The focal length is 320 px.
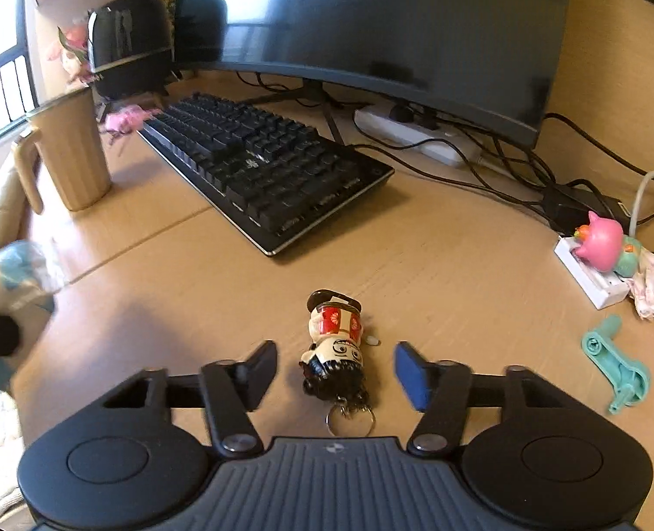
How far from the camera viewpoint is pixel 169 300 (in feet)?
0.71

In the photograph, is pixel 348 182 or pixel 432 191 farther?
pixel 432 191

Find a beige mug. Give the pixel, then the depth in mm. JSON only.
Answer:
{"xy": [70, 152], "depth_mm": 264}

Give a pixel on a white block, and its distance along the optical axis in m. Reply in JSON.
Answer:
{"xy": [599, 284], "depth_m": 0.209}

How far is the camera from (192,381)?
8.7 cm

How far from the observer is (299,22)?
1.071ft

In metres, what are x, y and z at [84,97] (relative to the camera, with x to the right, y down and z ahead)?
(-0.264, -0.187, 0.249)

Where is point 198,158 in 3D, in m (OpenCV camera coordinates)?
(-0.134, -0.113, 0.313)

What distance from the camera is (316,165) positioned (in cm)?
26.7

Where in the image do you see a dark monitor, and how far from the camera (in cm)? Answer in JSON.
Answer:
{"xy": [417, 43], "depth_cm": 24.9}

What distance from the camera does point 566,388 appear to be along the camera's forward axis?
6.29 inches

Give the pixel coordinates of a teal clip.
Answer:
[617,368]

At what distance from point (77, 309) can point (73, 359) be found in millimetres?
50

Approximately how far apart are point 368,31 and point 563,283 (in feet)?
1.01

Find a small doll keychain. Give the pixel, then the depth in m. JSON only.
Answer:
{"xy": [335, 342], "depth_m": 0.160}

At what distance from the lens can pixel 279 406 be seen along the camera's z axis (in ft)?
0.53

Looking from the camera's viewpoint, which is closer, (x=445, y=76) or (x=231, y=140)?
(x=445, y=76)

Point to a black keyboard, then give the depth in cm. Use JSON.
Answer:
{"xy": [261, 169], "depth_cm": 27.7}

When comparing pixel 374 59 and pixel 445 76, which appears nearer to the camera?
pixel 445 76

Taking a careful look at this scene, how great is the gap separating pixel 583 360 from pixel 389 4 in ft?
1.16

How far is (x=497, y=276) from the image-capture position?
233 millimetres

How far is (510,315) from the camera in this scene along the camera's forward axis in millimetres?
206

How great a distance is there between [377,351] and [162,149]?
1.220 ft
